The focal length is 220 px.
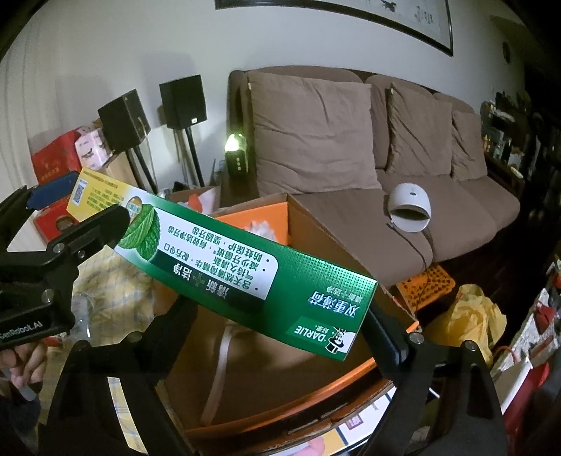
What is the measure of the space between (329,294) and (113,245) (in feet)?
0.39

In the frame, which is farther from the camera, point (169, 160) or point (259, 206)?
point (169, 160)

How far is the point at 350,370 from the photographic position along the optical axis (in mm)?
221

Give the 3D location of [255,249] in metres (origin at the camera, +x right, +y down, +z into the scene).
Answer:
(-0.009, 0.007, 0.097)

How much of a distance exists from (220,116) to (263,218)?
0.83 metres

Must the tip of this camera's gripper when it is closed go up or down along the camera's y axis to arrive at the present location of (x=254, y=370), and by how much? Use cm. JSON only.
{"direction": "down", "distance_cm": 13.5}

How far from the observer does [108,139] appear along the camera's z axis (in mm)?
607

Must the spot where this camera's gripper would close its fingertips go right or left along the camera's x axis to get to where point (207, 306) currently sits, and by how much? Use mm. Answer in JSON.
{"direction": "left", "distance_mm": 33}

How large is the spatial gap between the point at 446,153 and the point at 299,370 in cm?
134.3

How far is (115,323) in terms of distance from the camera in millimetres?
257

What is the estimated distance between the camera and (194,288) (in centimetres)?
9.7

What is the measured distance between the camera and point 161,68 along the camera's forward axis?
69.8cm

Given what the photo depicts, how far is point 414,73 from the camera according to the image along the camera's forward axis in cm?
90.6

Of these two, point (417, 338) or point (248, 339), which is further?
point (248, 339)

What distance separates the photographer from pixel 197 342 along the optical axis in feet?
0.84

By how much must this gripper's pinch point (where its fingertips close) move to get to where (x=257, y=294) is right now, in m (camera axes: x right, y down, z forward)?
(-0.009, -0.009, -0.036)

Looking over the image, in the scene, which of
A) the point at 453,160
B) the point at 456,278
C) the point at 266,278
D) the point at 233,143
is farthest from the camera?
the point at 453,160

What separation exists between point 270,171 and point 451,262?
3.393ft

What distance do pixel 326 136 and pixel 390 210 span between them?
373 mm

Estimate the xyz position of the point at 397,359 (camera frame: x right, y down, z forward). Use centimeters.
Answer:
(4.7, 4.8, 6.3)

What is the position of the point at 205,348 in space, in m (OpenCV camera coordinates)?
(-0.092, 0.154, 0.248)

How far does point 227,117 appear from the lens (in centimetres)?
96.4

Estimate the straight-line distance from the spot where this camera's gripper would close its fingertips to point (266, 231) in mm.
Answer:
234

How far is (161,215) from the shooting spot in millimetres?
106

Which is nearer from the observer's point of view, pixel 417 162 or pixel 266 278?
pixel 266 278

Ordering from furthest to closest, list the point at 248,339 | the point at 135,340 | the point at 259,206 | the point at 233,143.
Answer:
1. the point at 233,143
2. the point at 259,206
3. the point at 248,339
4. the point at 135,340
